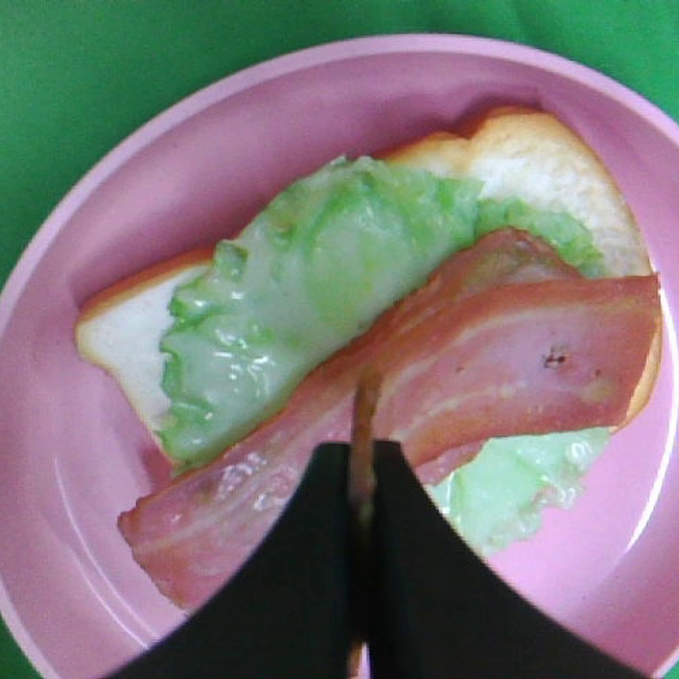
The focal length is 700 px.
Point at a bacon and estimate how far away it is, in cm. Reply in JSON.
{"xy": [511, 345], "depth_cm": 16.7}
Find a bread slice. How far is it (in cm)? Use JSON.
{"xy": [522, 154], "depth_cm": 16.7}
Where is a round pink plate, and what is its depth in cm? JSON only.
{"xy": [633, 566], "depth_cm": 21.7}
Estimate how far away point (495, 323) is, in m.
0.165
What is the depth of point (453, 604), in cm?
7.1
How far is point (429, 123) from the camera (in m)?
0.170
